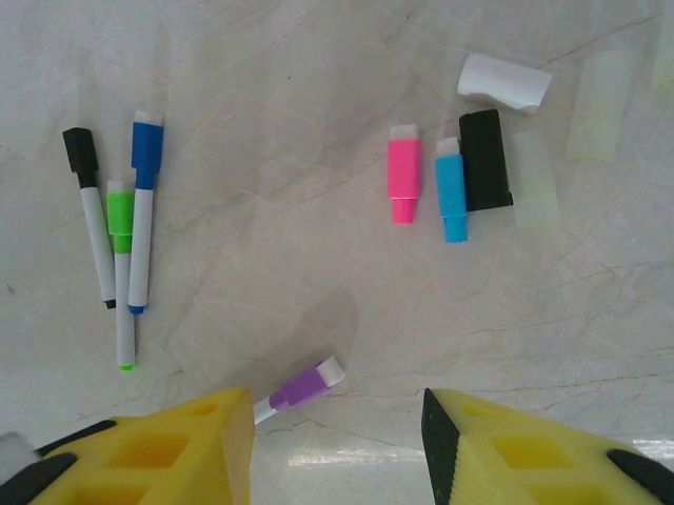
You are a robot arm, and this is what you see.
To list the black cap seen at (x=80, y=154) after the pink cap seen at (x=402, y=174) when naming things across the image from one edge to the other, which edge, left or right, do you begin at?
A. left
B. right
B
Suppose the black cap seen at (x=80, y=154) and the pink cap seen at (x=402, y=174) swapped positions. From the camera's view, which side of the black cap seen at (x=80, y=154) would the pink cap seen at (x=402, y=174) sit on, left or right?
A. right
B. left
B
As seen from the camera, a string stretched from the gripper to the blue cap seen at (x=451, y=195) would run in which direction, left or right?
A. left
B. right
B
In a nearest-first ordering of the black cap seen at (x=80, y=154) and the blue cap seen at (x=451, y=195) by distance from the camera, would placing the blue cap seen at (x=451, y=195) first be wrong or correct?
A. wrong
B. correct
B
